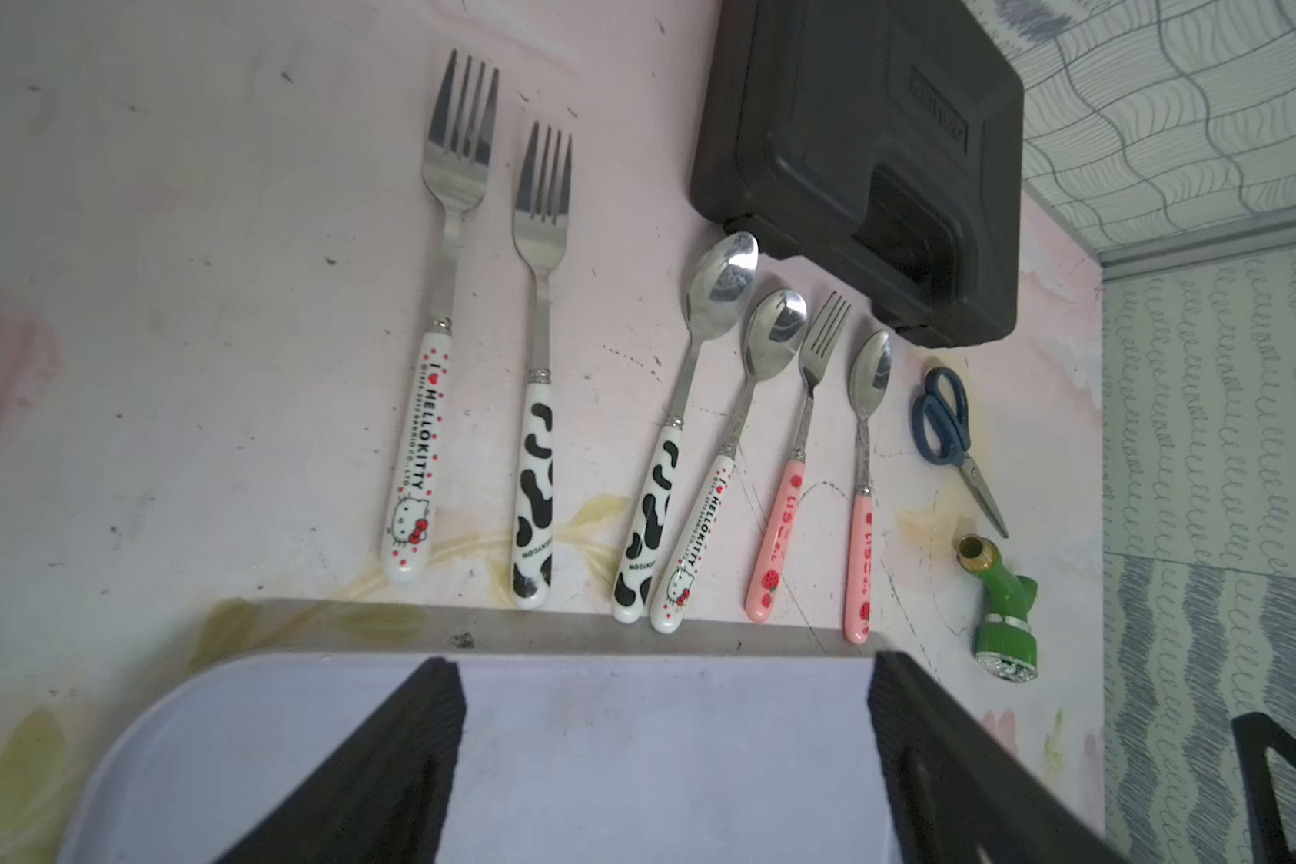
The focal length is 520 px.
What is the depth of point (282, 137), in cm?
17.7
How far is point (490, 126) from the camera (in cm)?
21.6
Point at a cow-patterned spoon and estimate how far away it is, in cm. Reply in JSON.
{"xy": [719, 289], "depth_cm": 26.2}
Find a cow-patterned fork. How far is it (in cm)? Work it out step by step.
Position in the image: (540, 218)
Edge pixels: (522, 607), (545, 129)
Size in the image = √((545 − 522)² + (607 − 129)²) = 479 px
True size ≈ 19.0 cm
Distance = focal length × true size / size in the image = 520 × 19.0 / 479 = 20.6 cm
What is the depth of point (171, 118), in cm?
16.1
